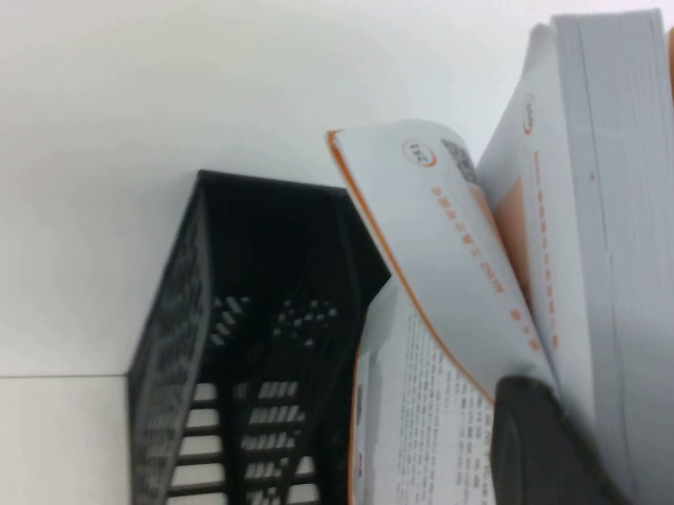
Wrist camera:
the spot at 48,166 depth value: 349mm
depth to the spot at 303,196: 389mm
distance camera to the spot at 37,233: 392mm
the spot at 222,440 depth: 539mm
